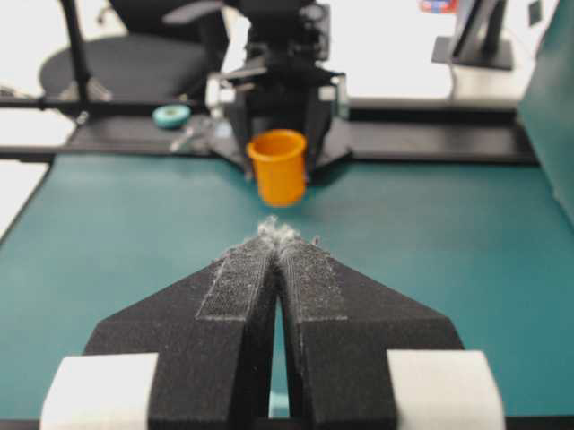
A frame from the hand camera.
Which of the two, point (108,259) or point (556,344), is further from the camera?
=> Point (108,259).
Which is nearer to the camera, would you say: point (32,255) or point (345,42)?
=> Point (32,255).
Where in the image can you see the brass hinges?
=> No brass hinges in view, so I can't say.
